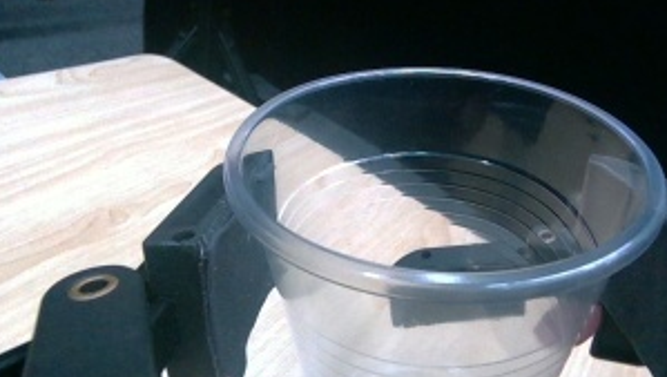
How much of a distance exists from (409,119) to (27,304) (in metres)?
0.234

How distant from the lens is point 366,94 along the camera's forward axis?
11.8cm

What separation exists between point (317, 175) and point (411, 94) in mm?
33

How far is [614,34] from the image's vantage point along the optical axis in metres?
0.758

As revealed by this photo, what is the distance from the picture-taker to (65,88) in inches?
17.16

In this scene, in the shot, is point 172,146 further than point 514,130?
Yes

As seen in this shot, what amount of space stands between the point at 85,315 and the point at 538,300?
0.197 feet

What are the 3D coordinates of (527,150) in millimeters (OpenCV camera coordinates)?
(47, -9, 114)

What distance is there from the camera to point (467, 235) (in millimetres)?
134

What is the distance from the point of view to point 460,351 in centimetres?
6.9

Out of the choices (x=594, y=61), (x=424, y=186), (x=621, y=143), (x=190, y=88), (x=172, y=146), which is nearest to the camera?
(x=621, y=143)

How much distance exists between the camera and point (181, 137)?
0.413 meters

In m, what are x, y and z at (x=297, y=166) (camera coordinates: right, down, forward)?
(-0.007, -0.005, 0.106)

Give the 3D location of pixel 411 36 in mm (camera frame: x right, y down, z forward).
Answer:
(169, -326, 1018)

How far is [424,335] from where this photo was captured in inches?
2.67

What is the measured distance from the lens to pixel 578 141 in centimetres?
9.7

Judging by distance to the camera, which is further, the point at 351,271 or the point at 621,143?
the point at 621,143

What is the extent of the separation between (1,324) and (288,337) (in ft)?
0.454

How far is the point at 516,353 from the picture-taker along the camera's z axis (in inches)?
2.78

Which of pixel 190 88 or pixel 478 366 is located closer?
pixel 478 366

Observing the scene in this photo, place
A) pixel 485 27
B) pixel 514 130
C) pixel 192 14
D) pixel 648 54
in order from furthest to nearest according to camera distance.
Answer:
1. pixel 192 14
2. pixel 485 27
3. pixel 648 54
4. pixel 514 130

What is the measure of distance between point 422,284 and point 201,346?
3.8cm

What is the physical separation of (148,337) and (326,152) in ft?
0.207
